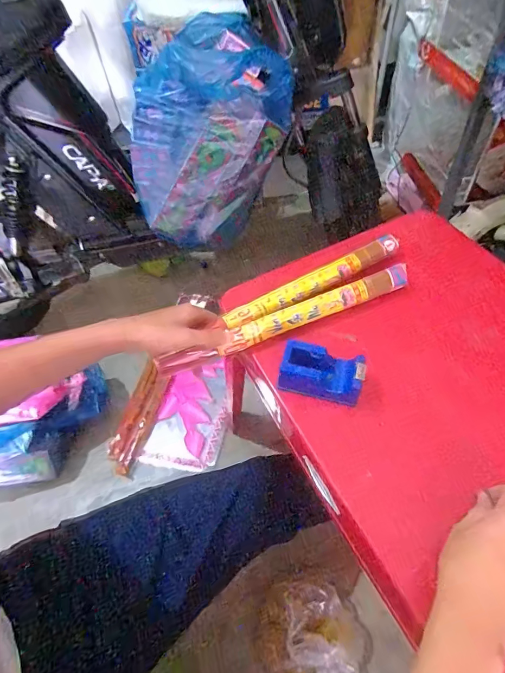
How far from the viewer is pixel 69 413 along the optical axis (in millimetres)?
930

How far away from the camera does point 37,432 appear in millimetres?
907

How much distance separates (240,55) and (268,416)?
2.552 feet

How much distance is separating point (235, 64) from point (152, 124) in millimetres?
214

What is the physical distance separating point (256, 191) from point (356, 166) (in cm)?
35.7

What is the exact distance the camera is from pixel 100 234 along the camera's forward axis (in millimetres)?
975

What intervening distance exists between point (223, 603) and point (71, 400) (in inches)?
21.16

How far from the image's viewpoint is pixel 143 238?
99.4 centimetres

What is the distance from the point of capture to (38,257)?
987 mm

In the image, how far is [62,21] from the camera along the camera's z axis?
744 mm

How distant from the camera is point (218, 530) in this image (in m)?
0.619

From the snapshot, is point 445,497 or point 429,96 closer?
point 445,497

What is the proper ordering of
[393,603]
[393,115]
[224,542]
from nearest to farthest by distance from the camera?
[393,603] → [224,542] → [393,115]

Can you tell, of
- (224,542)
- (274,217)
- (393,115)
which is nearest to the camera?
(224,542)

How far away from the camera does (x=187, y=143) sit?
833 mm

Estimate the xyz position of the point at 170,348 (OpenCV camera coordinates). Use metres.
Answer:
(-0.099, 0.013, 0.492)

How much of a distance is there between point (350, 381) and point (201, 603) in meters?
0.383

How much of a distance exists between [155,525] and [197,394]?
0.500 meters

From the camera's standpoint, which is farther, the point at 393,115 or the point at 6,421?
the point at 393,115

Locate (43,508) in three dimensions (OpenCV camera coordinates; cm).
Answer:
(-47.4, 39.2, 94.9)

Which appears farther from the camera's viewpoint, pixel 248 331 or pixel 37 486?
pixel 37 486

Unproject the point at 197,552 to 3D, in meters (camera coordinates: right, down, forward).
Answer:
(-0.078, 0.321, 0.599)

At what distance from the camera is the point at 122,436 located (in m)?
1.007
